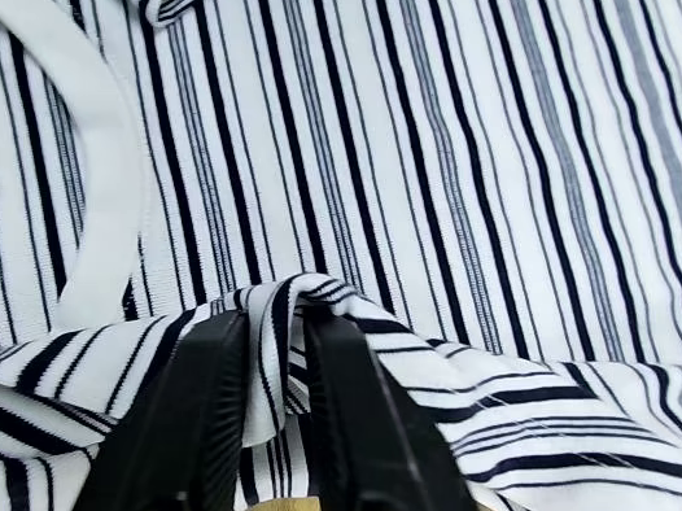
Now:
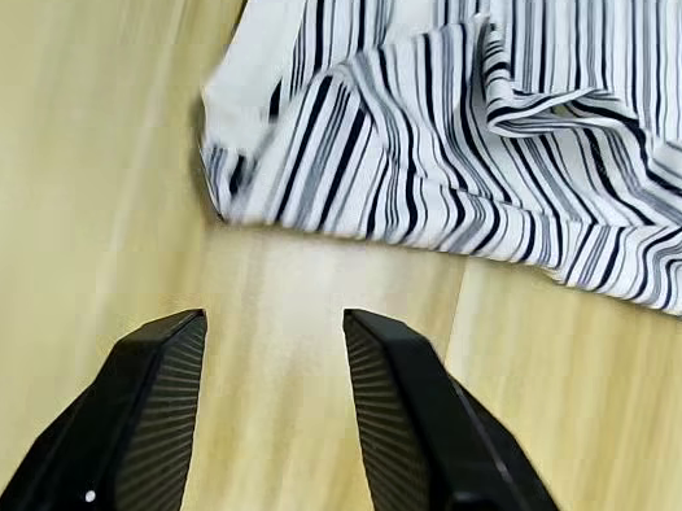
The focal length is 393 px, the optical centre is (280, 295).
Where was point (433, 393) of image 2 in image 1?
on the gripper
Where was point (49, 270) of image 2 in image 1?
out of view
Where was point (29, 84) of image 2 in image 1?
out of view
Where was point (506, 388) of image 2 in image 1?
out of view
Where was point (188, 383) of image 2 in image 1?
on the gripper
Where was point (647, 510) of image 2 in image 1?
out of view
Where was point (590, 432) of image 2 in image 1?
out of view
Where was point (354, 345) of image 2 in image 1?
on the gripper
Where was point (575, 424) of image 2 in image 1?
out of view
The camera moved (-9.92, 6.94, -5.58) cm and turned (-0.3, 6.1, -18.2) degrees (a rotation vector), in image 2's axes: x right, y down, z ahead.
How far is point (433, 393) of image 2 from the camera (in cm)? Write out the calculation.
Match in image 1: it moves with the camera, so can't triangulate
Estimated depth: about 6.2 cm
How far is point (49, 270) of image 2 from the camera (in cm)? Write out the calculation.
Match in image 1: out of view, so can't triangulate
Estimated depth: about 13.7 cm
